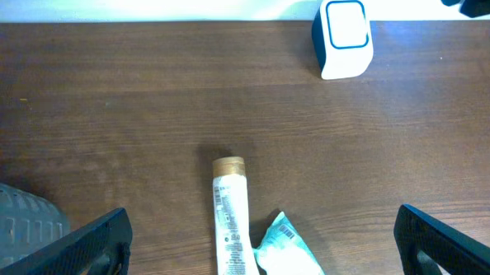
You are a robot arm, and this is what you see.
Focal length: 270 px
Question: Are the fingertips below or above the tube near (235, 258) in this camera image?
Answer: above

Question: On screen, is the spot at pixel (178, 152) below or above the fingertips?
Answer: above

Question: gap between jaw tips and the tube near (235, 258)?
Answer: 29.0 cm

